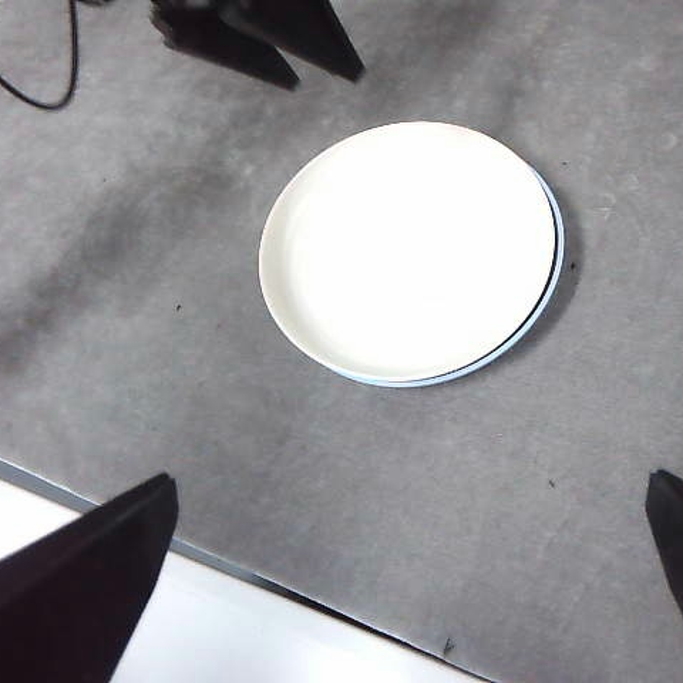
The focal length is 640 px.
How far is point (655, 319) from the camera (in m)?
0.401
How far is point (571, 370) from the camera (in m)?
0.401
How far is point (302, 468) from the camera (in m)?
0.417
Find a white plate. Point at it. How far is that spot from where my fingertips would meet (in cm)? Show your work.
Where the fingertips would meet: pixel (416, 493), depth ~ 12.3 cm
White plate: pixel (407, 245), depth ~ 46.4 cm
Ahead = object depth - fingertip depth = 46.4 - 12.3 = 34.1 cm
Right of the fingertips ~ -0.4 cm
Down from the fingertips ~ -9.8 cm
Total distance = sqrt(ahead**2 + right**2 + down**2) = sqrt(34.1**2 + (-0.4)**2 + (-9.8)**2) = 35.5 cm
